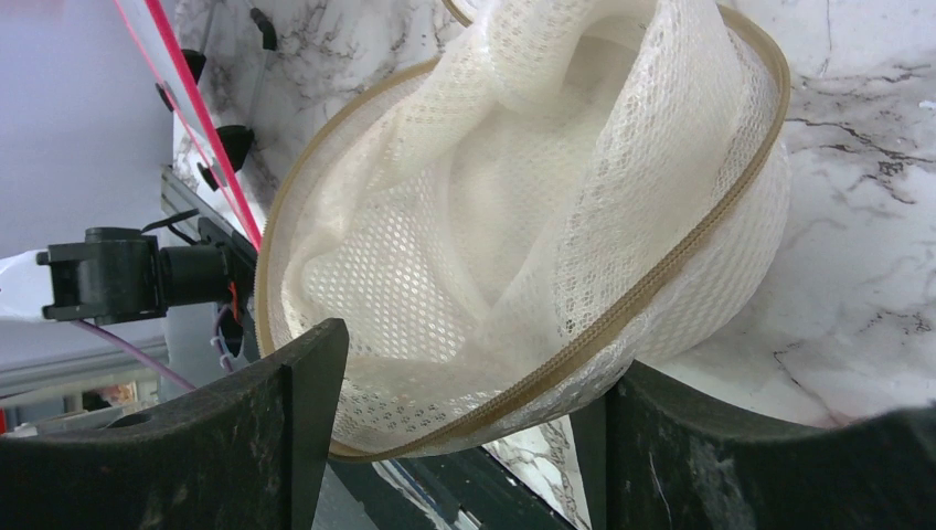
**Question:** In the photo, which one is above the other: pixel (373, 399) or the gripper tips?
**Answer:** In the photo, the gripper tips are above pixel (373, 399).

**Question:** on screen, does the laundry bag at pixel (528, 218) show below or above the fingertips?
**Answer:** The laundry bag at pixel (528, 218) appears above the fingertips in the picture.

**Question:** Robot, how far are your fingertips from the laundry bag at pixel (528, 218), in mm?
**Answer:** I'd put it at 49 millimeters.

